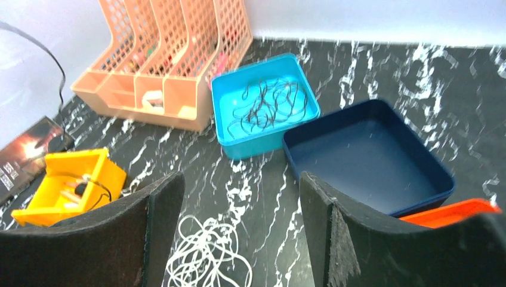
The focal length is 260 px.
How far does the arm still need to advance before the fingertips are even with the dark navy plastic tray @ <357, 146>? 7.8 inches
Quick one: lateral offset from the jaws to the shallow orange plastic tray @ <452, 213>? right: 10.3 inches
Side of the dark navy plastic tray @ <357, 146> with respect to the end effector: left or right? right
Robot, how far forward along the tool axis is the shallow orange plastic tray @ <452, 213> from your fingertips? 2.3 inches
